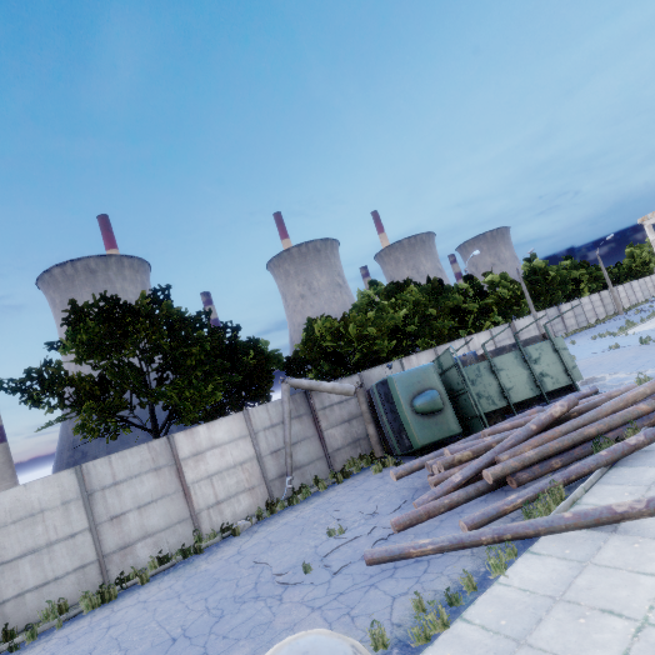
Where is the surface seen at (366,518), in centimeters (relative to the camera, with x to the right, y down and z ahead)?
(104, 523, 1077)

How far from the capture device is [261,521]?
1324cm

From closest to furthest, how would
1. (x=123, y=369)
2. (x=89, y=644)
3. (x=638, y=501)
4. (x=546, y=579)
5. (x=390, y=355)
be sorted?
(x=546, y=579) → (x=638, y=501) → (x=89, y=644) → (x=123, y=369) → (x=390, y=355)

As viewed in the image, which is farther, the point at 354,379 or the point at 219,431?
the point at 354,379

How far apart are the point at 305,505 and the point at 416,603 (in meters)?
7.90

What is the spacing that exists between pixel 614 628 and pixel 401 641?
8.80 ft

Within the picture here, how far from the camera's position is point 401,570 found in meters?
7.61

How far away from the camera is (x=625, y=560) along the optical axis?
6.12 meters

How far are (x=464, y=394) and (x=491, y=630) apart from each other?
32.7 ft

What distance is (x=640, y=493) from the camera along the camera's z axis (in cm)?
796

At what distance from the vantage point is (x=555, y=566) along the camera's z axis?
6.42m

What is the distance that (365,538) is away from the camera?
30.6 feet

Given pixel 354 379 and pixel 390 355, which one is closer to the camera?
pixel 354 379

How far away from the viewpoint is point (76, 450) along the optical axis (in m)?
72.7

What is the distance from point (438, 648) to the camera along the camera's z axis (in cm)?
537

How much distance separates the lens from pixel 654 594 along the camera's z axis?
530 centimetres

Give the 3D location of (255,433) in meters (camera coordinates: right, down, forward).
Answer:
(-2.83, 4.13, 15.17)

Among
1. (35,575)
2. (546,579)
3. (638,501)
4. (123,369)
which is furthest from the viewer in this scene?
(123,369)

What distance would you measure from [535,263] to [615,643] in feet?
197

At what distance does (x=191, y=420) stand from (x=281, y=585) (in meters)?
13.2

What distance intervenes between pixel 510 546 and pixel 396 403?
7620 millimetres

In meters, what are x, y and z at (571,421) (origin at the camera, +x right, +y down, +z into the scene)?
(6.45, 2.55, 10.94)
